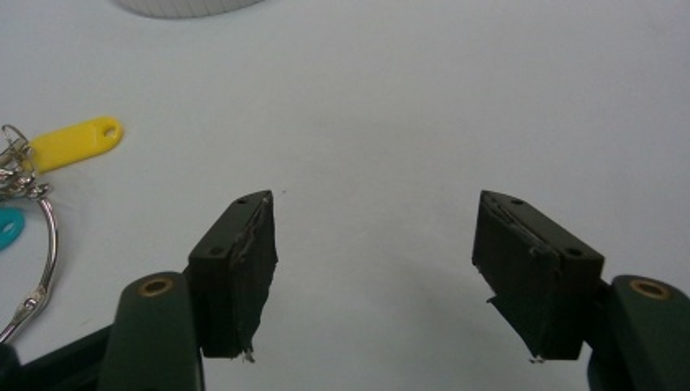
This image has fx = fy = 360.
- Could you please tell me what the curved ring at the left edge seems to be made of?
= Shiny silver metal
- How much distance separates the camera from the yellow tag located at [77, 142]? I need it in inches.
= 6.9
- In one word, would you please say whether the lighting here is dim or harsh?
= Dim
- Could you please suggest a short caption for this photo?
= Open gripper beside tagged keyring
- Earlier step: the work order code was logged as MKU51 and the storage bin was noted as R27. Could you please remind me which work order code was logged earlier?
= The work order code logged earlier was MKU51.
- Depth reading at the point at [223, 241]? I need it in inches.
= 2.9
